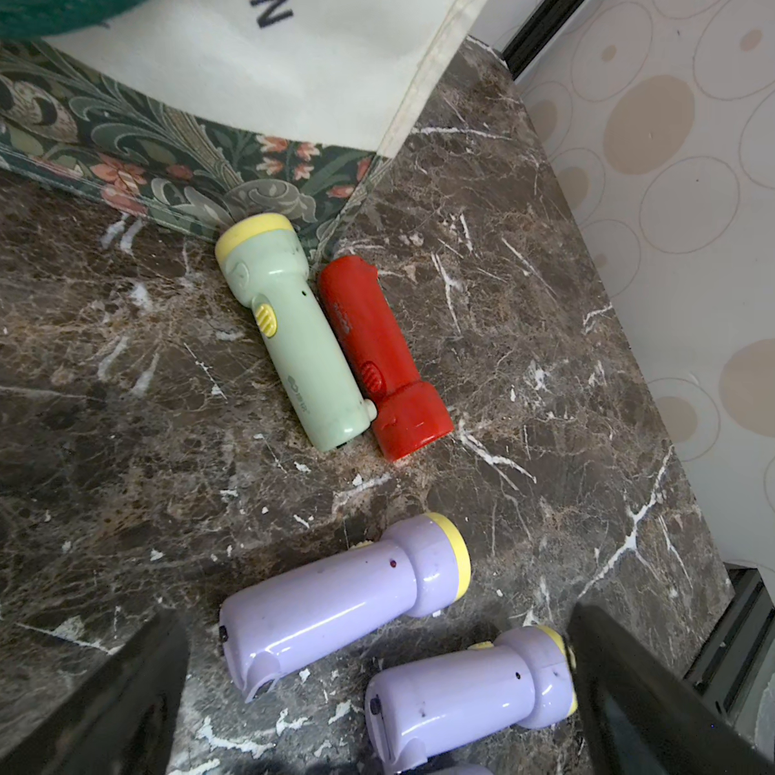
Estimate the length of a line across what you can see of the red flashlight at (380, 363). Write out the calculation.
True size ≈ 11.8 cm
Edges: (330, 262), (422, 446)
Size in the image = √((422 - 330)² + (446 - 262)²) = 206 px
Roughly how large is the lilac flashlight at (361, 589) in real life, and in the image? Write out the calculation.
True size ≈ 12.1 cm
Edges: (225, 656), (463, 541)
Size in the image = √((463 - 225)² + (656 - 541)²) = 264 px
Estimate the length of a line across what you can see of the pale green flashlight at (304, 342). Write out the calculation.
True size ≈ 11.9 cm
Edges: (243, 220), (352, 438)
Size in the image = √((352 - 243)² + (438 - 220)²) = 244 px
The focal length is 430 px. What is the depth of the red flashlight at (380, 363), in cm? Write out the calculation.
Depth = focal length × true size / size in the image = 430 × 11.8 / 206 = 24.6 cm
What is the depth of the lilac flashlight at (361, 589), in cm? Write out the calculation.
Depth = focal length × true size / size in the image = 430 × 12.1 / 264 = 19.7 cm
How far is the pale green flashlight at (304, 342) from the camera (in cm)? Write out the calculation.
Depth = focal length × true size / size in the image = 430 × 11.9 / 244 = 21.0 cm
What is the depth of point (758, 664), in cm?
44.2
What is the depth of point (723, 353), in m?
0.52
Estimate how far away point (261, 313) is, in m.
0.23
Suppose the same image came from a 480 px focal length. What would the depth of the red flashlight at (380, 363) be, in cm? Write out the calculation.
Depth = focal length × true size / size in the image = 480 × 11.8 / 206 = 27.5 cm
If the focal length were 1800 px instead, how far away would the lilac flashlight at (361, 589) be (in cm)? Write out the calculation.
Depth = focal length × true size / size in the image = 1800 × 12.1 / 264 = 82.5 cm
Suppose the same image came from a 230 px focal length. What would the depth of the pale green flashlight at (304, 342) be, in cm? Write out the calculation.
Depth = focal length × true size / size in the image = 230 × 11.9 / 244 = 11.2 cm
